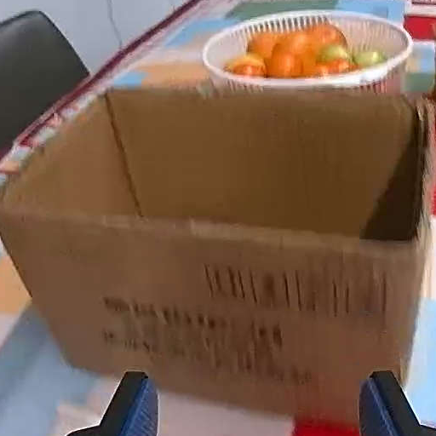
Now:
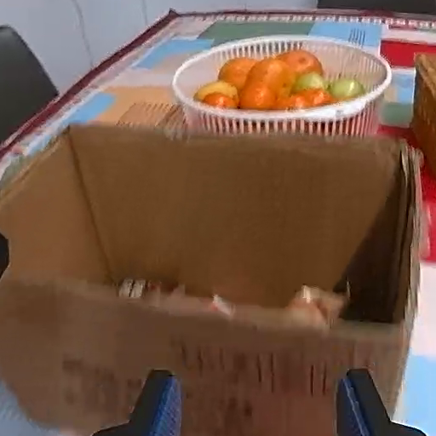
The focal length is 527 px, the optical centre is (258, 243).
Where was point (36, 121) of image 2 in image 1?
[70, 98]
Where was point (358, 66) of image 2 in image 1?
[381, 38]
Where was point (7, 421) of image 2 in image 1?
[48, 367]
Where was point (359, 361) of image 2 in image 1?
[377, 275]
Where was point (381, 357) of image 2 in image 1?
[398, 275]
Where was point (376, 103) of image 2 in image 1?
[398, 71]
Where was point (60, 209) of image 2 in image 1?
[99, 167]
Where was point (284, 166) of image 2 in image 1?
[309, 119]
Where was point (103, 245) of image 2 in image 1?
[139, 203]
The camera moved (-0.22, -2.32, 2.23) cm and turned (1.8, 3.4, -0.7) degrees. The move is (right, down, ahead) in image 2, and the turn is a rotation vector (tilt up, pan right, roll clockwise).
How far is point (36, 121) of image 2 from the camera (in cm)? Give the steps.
In image 1: (70, 98)
Lens distortion: too large to triangulate
Depth by eye ≈ 71.7 cm
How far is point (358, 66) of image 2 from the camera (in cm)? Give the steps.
In image 1: (381, 38)
Lens distortion: too large to triangulate
Depth by eye ≈ 65.3 cm
